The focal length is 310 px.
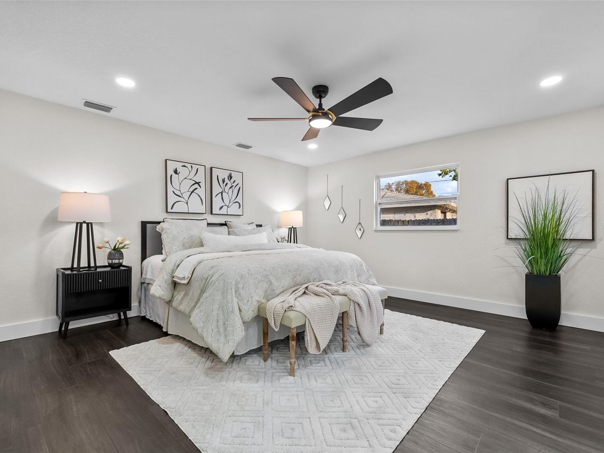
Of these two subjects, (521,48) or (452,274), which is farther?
(452,274)

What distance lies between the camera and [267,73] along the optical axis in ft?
8.80

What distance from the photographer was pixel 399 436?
1.61 meters

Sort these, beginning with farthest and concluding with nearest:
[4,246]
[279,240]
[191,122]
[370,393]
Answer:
[279,240]
[191,122]
[4,246]
[370,393]

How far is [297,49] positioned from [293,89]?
29cm

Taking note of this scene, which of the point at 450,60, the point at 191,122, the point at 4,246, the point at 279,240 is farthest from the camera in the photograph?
the point at 279,240

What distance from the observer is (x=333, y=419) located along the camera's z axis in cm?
175

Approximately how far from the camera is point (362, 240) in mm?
5500

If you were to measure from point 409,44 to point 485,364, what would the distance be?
255 centimetres

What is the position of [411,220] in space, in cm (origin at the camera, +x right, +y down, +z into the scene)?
(178, -10, 497)

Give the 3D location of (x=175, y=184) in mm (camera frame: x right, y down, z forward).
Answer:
(-1767, -582, 4271)

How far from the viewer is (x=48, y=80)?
280 centimetres

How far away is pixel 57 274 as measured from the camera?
3.25 m

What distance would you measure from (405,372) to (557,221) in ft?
8.45

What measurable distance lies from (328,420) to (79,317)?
2745 millimetres

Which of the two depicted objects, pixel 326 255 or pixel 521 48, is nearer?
pixel 521 48

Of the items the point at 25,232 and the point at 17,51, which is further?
the point at 25,232

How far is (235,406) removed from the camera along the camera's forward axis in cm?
187

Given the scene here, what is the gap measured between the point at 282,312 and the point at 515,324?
2.92 m

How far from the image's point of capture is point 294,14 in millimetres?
1957

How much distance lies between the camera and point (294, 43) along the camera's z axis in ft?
7.39

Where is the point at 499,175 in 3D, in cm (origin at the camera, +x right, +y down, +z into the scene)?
(259, -66, 403)

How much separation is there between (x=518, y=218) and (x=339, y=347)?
285 cm
